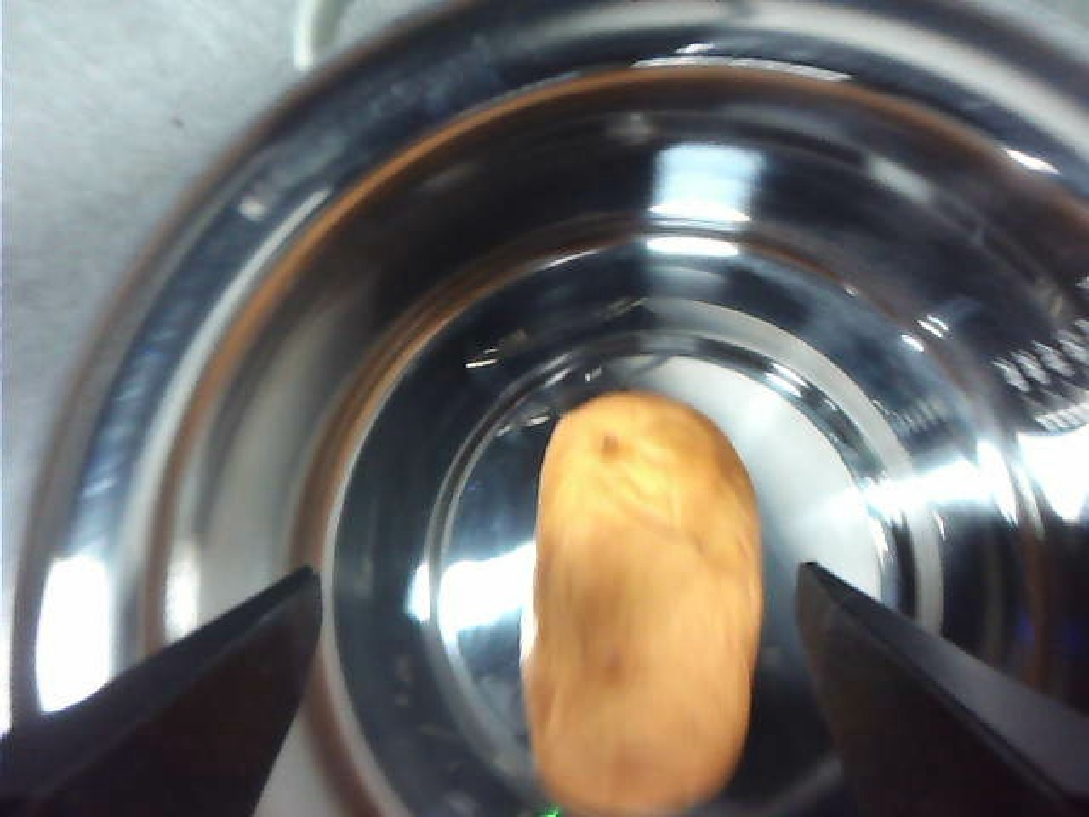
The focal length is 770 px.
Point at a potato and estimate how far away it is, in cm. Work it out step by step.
Location: (649, 596)
Edge pixels: (534, 595), (759, 617)
Apparent span = sqrt((759 - 534)^2 + (617 - 595)^2) = 226 px
Real span: about 4.7 cm
Distance from the camera = focal length * real span / apparent span = 770 * 4.7 / 226 = 16.0 cm
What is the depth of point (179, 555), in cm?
14.4
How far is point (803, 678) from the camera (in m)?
0.208
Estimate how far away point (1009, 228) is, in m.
0.146
